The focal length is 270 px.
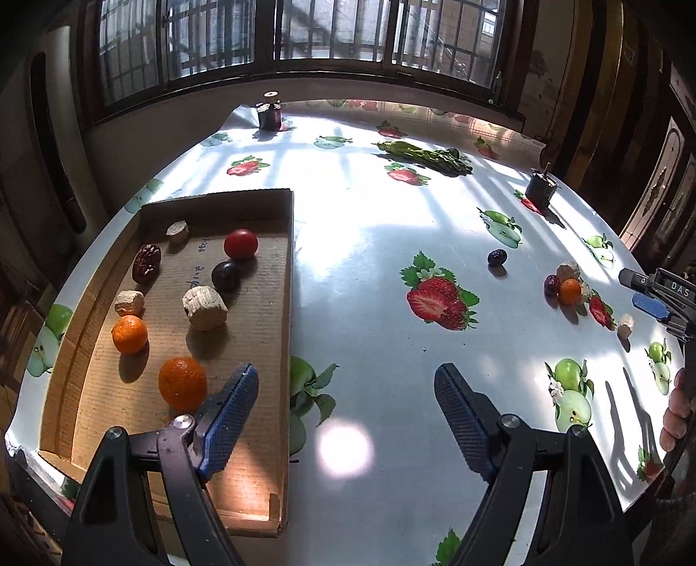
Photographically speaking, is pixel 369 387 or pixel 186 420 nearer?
pixel 186 420

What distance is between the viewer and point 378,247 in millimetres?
268

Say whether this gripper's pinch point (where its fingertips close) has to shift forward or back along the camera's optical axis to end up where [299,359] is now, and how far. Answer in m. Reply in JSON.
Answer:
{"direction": "forward", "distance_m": 0.054}

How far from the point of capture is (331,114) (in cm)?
56.9

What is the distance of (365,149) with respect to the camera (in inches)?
17.92

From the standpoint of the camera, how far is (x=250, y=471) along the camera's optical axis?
12.8 centimetres

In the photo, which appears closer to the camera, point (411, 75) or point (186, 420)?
point (186, 420)

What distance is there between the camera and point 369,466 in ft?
0.458

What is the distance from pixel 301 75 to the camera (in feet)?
2.982

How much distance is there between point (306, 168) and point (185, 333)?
30.9 centimetres

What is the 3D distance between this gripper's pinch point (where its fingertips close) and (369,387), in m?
0.055

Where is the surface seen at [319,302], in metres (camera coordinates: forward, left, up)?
(0.218, 0.022, -0.008)

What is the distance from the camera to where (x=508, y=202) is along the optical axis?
384 mm

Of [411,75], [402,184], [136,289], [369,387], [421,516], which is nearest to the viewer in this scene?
[421,516]

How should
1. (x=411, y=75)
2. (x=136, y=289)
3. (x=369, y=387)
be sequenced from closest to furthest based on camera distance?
(x=369, y=387), (x=136, y=289), (x=411, y=75)

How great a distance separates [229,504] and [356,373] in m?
0.126

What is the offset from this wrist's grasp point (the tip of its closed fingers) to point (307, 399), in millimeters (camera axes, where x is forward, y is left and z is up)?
(36, 26, -35)

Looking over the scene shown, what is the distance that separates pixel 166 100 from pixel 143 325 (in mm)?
1480

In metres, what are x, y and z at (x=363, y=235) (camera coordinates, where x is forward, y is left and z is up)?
(0.279, -0.018, 0.061)

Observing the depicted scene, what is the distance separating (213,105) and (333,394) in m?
1.430

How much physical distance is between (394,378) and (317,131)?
56.2 centimetres

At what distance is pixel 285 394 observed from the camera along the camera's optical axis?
0.490 feet

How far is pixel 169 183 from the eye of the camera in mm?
332

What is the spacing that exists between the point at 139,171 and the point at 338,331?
176.9 centimetres

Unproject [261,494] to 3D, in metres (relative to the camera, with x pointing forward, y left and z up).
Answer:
(0.120, 0.051, -0.119)

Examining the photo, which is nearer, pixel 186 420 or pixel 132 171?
pixel 186 420

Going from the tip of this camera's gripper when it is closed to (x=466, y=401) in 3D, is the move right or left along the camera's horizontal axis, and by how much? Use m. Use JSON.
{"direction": "right", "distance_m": 0.041}
